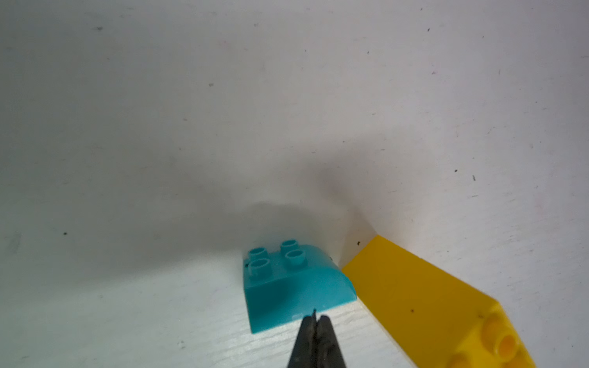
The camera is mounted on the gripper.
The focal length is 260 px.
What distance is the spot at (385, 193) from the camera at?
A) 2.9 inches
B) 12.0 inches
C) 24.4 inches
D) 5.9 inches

D

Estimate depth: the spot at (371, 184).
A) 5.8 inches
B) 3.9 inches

A

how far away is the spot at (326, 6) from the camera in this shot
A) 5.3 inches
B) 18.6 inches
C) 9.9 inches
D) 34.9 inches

A

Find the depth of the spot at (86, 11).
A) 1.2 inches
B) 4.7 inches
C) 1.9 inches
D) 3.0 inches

B

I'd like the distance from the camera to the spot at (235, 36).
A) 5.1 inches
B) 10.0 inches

A

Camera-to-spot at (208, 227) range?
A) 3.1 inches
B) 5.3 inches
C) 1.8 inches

B

